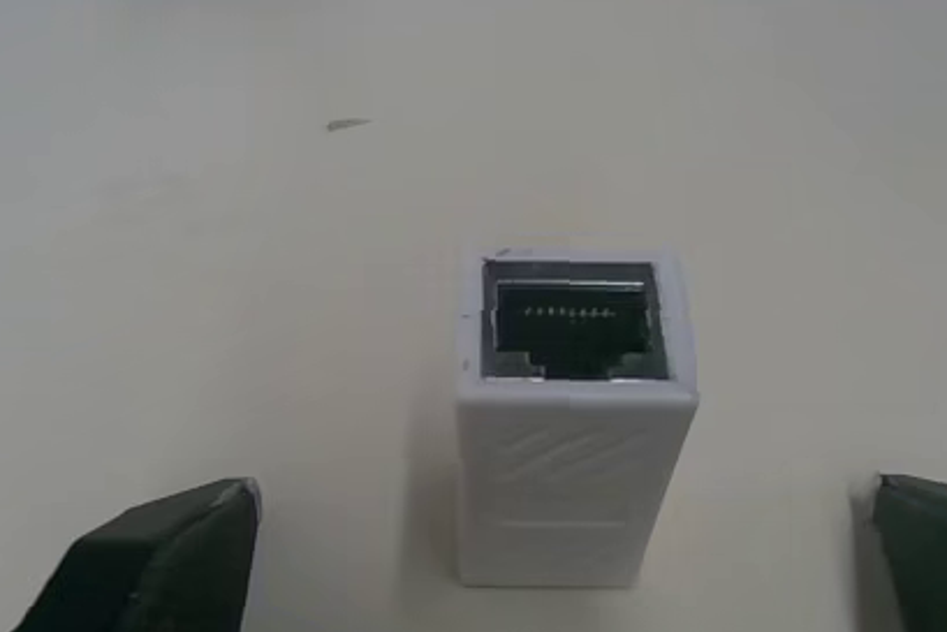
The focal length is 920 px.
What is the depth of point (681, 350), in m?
0.08
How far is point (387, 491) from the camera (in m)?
0.11
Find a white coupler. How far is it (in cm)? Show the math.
Location: (575, 420)
Endpoints: (457, 420), (693, 420)
Size in pixels = 693 - 457 = 236 px
True size ≈ 2.0 cm
Depth = focal length × true size / size in pixels = 920 × 2.0 / 236 = 7.8 cm
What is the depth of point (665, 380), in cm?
7.7
